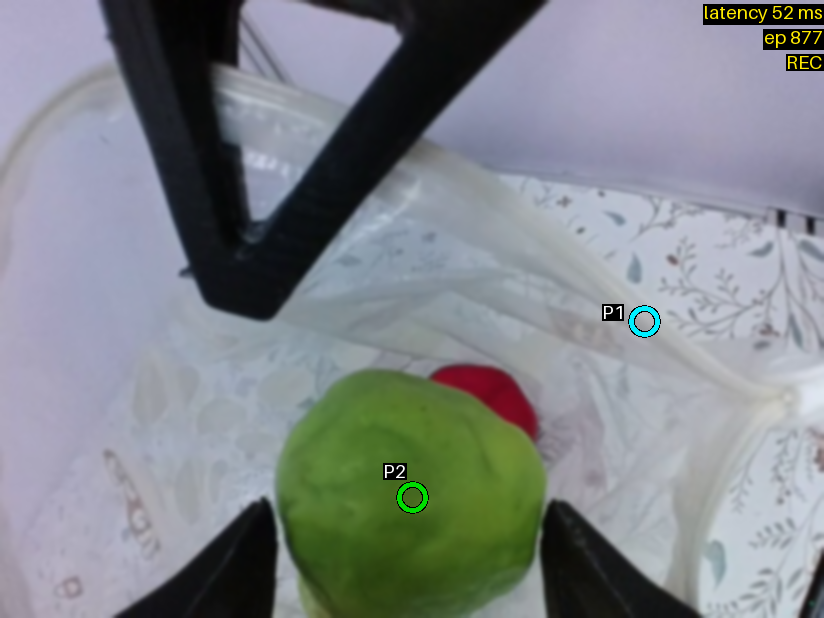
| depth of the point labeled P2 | 3.1 in. |
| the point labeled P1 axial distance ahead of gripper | 6.7 in. |
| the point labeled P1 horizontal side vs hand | Right. |
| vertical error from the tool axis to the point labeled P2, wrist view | Up 0.8 in. |
